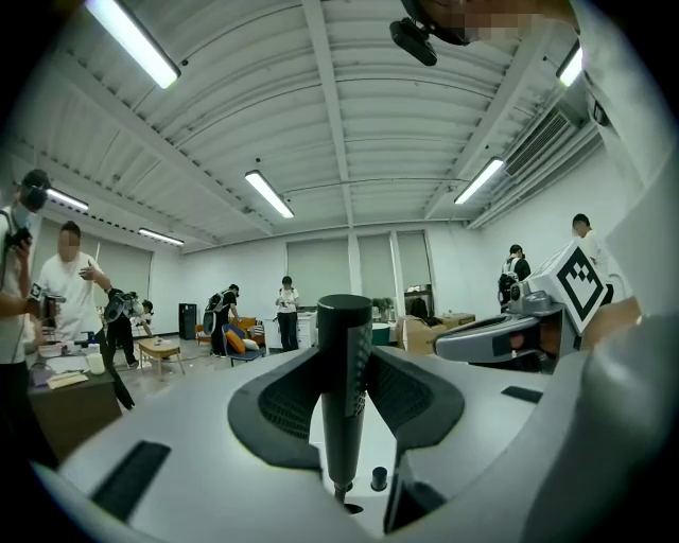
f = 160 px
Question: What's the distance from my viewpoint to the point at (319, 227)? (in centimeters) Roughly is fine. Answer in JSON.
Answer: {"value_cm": 348}

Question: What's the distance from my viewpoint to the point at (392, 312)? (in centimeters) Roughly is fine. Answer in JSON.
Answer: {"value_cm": 337}

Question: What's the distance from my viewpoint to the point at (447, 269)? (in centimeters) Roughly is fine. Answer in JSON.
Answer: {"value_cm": 321}

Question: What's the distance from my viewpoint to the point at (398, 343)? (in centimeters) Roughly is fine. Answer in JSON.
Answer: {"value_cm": 289}

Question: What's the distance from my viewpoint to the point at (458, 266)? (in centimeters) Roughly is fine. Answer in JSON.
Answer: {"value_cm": 318}

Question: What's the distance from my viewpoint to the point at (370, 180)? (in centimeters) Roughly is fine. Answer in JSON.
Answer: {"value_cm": 201}

